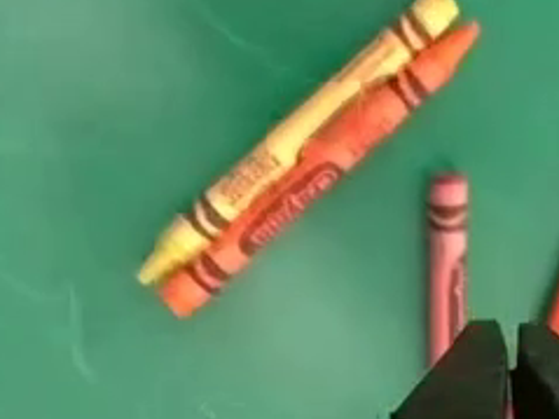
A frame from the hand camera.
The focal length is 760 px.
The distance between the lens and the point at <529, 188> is 0.178 m.
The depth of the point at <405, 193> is 0.180 m.
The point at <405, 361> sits 0.188 m from the camera.
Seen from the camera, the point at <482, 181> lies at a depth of 0.178 m.
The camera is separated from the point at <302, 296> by 0.185 m.
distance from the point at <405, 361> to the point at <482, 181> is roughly 0.049 m
